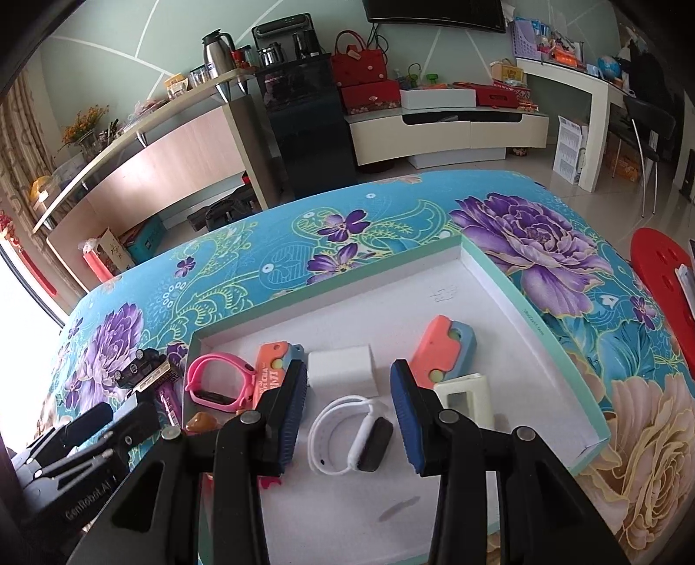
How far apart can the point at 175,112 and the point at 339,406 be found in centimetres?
159.6

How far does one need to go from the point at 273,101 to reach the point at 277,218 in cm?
89.6

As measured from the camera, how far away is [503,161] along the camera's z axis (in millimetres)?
1291

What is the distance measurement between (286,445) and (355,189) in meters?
0.374

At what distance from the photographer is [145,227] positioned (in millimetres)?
1284

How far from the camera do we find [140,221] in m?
1.253

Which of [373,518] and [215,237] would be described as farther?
[215,237]

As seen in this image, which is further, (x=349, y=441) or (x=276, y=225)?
(x=276, y=225)

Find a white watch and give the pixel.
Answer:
(347, 437)

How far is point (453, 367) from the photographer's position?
171 millimetres

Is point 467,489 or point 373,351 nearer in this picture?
point 467,489

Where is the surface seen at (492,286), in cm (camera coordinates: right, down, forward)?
(13.4, -1.2, 21.8)

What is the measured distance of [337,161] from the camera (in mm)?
1142

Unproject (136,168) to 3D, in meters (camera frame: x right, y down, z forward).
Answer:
(-1.175, -0.731, 1.008)

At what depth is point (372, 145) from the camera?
1.126m

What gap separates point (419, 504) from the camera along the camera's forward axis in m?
0.131

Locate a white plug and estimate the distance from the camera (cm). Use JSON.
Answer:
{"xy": [341, 373], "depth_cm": 16.5}

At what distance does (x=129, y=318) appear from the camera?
31.9 cm

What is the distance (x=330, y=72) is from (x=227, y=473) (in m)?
1.236
